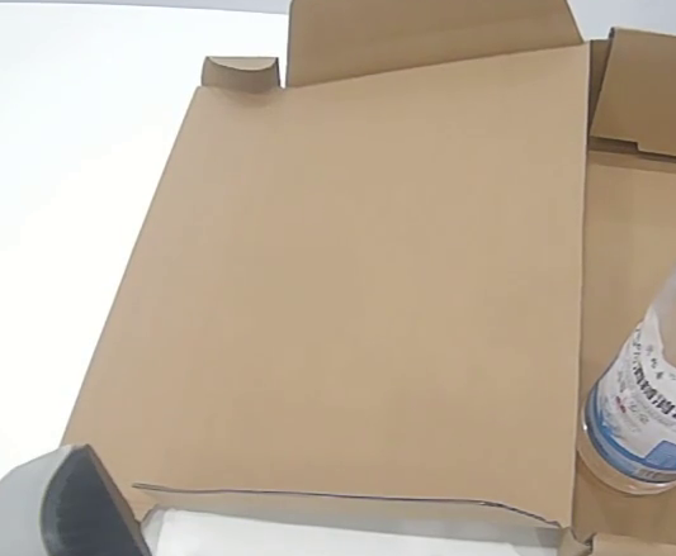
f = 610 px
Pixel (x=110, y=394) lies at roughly 351 mm from the camera.
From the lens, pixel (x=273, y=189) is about 414 mm away.
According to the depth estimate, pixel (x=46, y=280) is 411 mm from the camera.
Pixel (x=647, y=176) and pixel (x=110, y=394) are 369 mm apart.
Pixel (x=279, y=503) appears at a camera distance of 252 mm.
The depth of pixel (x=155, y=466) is 315 mm.
